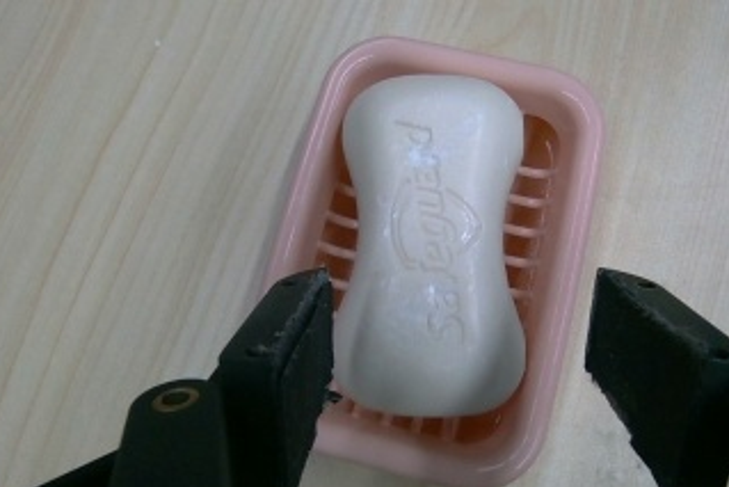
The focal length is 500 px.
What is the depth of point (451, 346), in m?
0.12
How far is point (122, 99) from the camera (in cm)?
18.3
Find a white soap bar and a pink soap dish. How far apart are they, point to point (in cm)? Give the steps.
White soap bar: pixel (430, 341), depth ≈ 11.9 cm
Pink soap dish: pixel (467, 453), depth ≈ 13.2 cm
Offset in the image plane ≈ 3.3 cm
Depth offset = 13.2 - 11.9 = 1.3 cm
Straight-line distance = √(offset in the image plane² + depth offset²) = √(3.3² + 1.3²) = 3.5 cm
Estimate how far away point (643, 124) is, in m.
0.17
